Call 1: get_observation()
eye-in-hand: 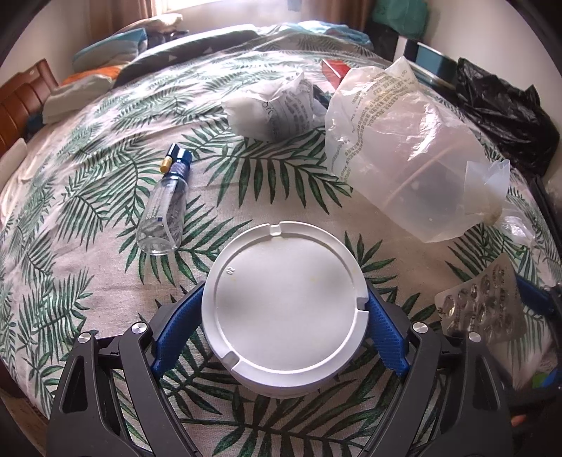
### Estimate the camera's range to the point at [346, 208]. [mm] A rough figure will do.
The camera is separated from the point at [346, 208] by 148 millimetres.

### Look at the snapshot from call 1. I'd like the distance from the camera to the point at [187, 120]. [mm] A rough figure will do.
Looking through the camera, the point at [187, 120] is about 231 millimetres away.

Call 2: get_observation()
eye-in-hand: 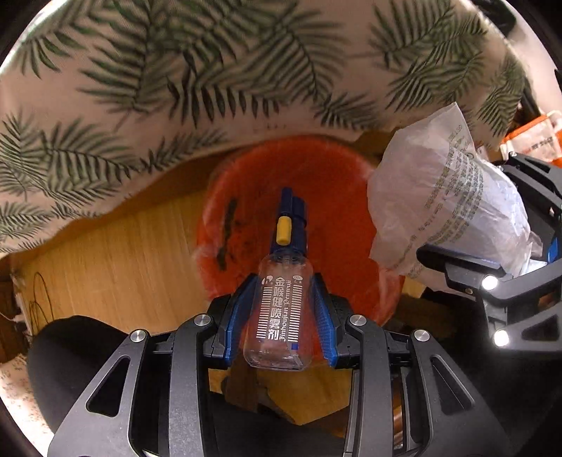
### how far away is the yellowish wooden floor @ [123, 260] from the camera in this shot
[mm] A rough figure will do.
The yellowish wooden floor @ [123, 260] is at a depth of 505 millimetres.

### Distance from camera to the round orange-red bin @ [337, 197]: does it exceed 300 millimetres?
Yes

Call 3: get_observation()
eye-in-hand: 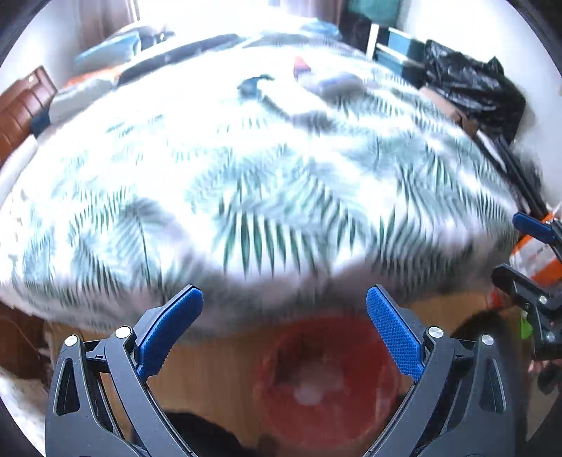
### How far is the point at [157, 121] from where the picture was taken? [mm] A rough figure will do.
The point at [157, 121] is at a depth of 327 millimetres.

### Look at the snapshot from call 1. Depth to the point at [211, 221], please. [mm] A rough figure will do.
The camera is separated from the point at [211, 221] by 142 millimetres.

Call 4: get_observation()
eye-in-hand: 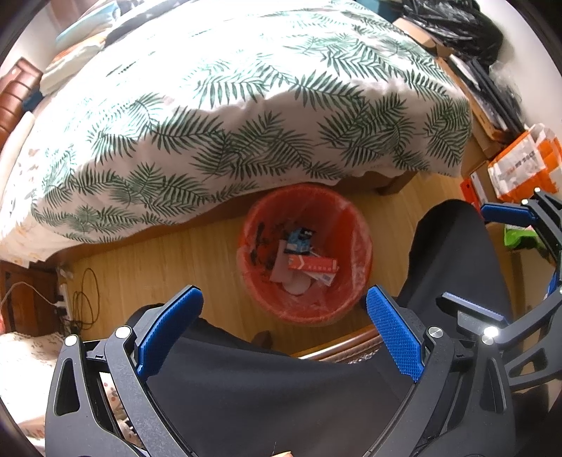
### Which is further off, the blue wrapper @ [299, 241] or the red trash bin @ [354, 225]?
Comparing how far the blue wrapper @ [299, 241] and the red trash bin @ [354, 225] are from the camera, the farther is the blue wrapper.

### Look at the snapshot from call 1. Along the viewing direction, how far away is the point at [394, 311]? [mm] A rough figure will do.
In camera coordinates, the point at [394, 311] has a depth of 82 millimetres.

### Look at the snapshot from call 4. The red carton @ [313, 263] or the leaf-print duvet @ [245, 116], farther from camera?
In terms of distance to the camera, between the red carton @ [313, 263] and the leaf-print duvet @ [245, 116] the larger belongs to the red carton.

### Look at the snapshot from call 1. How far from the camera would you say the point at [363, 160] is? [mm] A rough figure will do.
The camera sees the point at [363, 160] at a depth of 115 millimetres.

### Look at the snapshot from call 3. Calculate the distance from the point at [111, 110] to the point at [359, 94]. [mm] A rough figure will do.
The real-world distance between the point at [111, 110] and the point at [359, 94] is approximately 679 millimetres.

